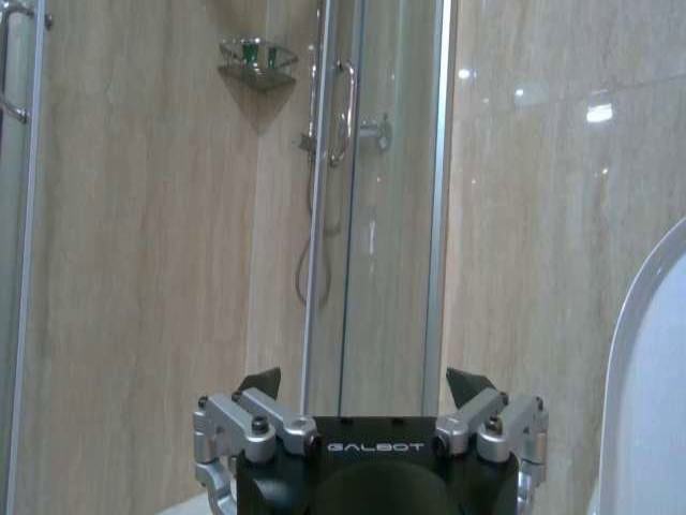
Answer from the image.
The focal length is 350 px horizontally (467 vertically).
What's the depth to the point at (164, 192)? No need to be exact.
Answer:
48 in
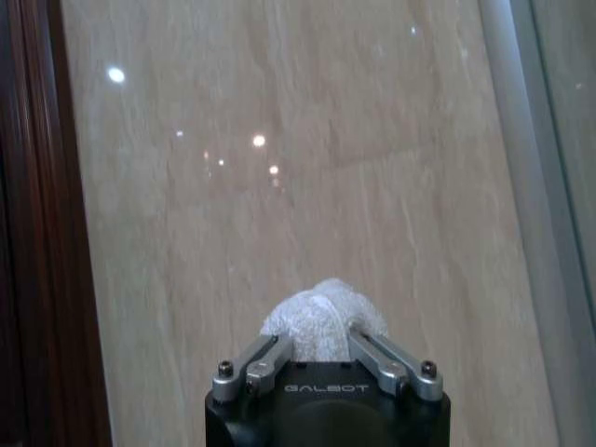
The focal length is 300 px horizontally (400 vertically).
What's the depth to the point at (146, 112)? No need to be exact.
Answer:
14 in
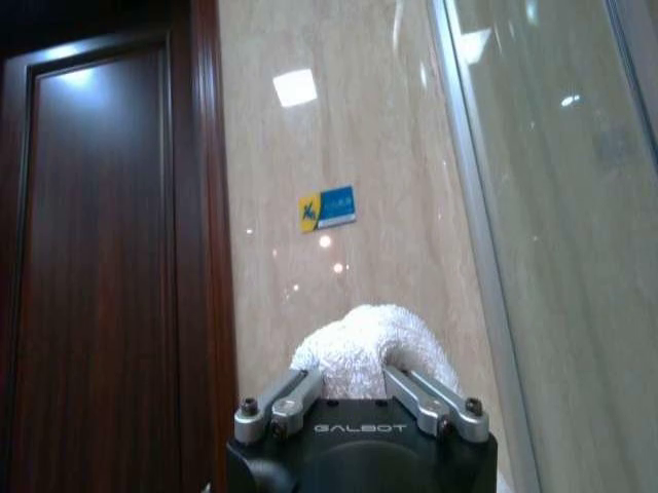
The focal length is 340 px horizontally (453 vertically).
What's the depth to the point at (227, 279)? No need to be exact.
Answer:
28 in
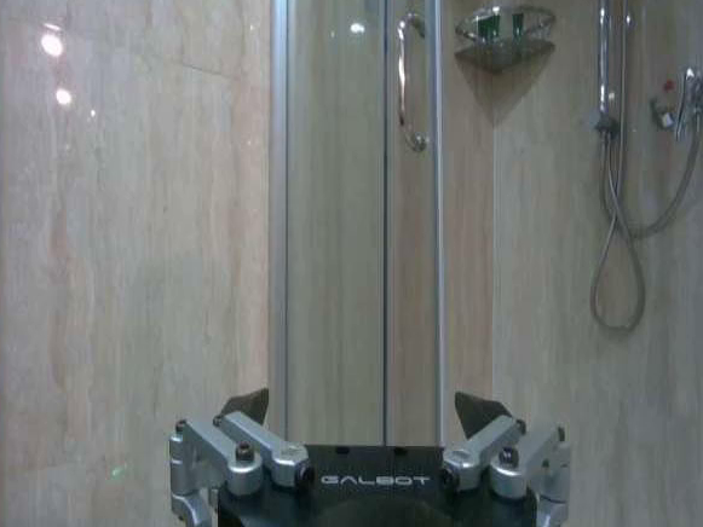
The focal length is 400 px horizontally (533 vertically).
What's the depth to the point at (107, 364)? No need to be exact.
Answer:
29 in
